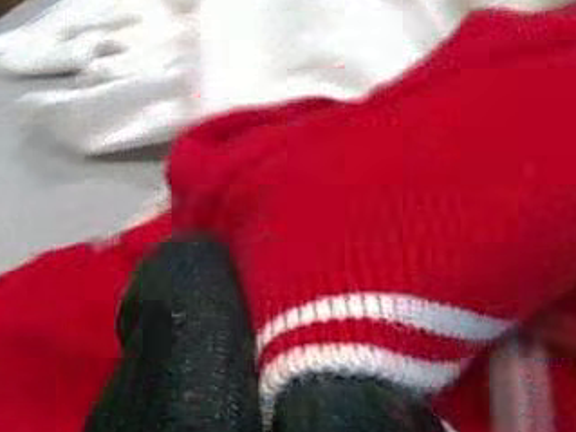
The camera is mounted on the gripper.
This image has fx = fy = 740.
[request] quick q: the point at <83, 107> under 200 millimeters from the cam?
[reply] nope
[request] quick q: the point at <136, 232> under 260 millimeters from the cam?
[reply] nope
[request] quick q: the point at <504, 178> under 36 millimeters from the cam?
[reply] nope
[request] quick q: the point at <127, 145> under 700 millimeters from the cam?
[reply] yep
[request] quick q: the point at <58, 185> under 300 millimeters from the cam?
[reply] nope
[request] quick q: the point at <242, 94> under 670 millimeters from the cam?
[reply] yep
